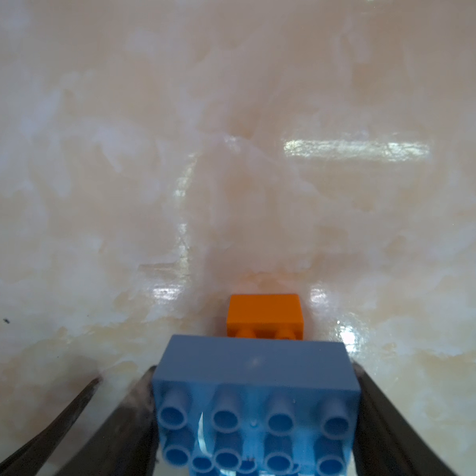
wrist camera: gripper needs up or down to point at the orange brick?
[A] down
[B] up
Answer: [B]
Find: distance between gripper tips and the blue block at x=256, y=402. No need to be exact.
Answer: 1 inch
